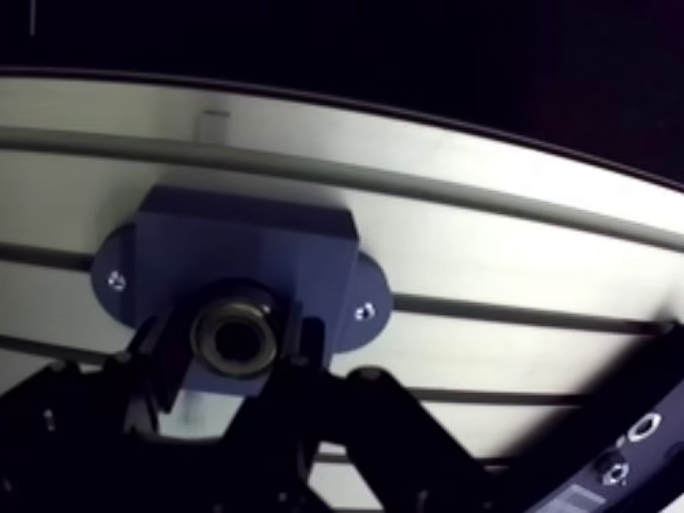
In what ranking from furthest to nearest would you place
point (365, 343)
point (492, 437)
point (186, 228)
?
point (492, 437) > point (365, 343) > point (186, 228)

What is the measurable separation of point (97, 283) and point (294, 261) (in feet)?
0.262

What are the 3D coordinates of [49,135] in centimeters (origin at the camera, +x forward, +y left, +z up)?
(17.4, 11.1, 4.7)

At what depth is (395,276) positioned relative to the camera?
0.692ft

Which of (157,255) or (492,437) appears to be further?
(492,437)

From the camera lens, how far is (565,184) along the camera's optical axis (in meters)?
0.198

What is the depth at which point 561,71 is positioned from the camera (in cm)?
17.7

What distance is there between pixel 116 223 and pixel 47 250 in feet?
0.131

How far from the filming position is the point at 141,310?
0.583ft

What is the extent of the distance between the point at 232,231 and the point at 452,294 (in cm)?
9.8

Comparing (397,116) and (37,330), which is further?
(37,330)

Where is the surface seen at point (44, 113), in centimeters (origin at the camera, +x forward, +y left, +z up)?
(16.5, 10.9, 5.3)

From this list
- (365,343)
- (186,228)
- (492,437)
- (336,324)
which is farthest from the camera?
(492,437)

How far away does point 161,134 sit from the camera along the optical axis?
0.174 metres

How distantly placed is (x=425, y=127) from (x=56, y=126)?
0.443ft

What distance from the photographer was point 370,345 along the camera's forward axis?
0.225 m

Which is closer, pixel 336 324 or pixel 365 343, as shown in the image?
pixel 336 324

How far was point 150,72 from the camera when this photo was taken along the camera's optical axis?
0.166 meters

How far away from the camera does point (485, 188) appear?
196mm

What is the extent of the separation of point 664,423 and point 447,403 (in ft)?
0.514

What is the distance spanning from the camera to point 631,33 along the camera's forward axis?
0.171 m

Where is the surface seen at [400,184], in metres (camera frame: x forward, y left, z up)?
(0.197, -0.022, 0.027)

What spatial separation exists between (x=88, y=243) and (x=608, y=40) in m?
0.220
